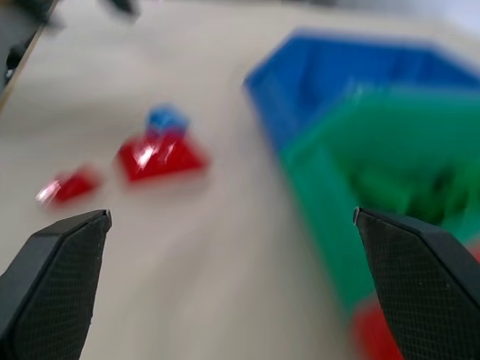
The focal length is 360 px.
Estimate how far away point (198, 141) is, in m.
0.321
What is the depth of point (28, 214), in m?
0.230
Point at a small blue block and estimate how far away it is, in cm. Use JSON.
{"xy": [165, 118], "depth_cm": 29.6}
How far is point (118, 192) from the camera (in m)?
0.262
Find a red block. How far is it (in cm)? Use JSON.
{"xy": [151, 156], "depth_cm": 26.0}
